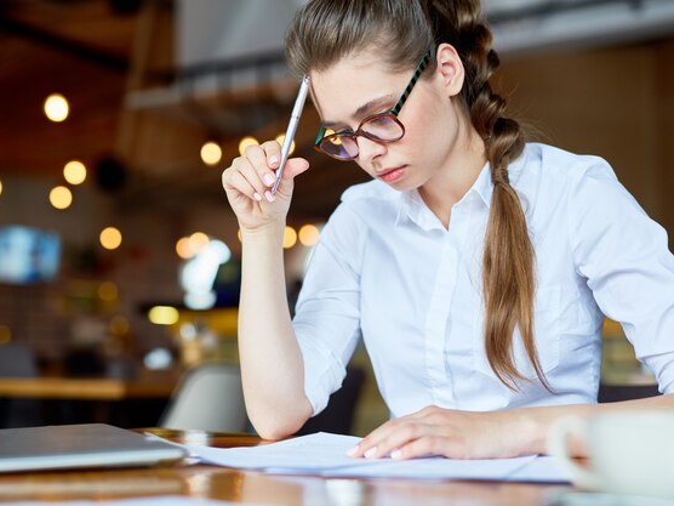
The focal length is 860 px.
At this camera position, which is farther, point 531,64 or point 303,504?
point 531,64

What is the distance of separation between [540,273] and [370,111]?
0.35m

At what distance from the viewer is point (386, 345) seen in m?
1.36

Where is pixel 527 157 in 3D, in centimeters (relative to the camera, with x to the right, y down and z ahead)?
(30, -15, 135)

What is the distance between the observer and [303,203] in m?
9.87

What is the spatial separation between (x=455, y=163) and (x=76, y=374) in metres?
3.62

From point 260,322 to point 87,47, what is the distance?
8331 mm

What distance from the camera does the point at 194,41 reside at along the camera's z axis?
7873mm

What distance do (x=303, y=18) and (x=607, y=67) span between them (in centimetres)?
647

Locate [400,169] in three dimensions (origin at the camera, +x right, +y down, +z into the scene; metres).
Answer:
(0.09, -0.12, 1.20)

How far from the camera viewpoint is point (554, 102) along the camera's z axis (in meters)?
7.37

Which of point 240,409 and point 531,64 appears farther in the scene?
point 531,64

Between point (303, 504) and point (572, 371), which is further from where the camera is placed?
point (572, 371)

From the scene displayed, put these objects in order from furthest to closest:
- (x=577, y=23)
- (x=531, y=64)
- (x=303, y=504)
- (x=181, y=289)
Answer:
(x=181, y=289) → (x=531, y=64) → (x=577, y=23) → (x=303, y=504)

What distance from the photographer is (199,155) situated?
9.73 metres

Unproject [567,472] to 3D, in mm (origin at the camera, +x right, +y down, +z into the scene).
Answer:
(167, 159, 617)

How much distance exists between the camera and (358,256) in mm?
1471

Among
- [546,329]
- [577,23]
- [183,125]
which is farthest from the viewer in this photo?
[183,125]

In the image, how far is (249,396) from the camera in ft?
4.03

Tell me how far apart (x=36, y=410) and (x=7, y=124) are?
22.0 feet

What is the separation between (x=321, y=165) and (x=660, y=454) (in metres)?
7.80

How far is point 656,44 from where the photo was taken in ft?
23.1

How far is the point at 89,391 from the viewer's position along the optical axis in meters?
3.18
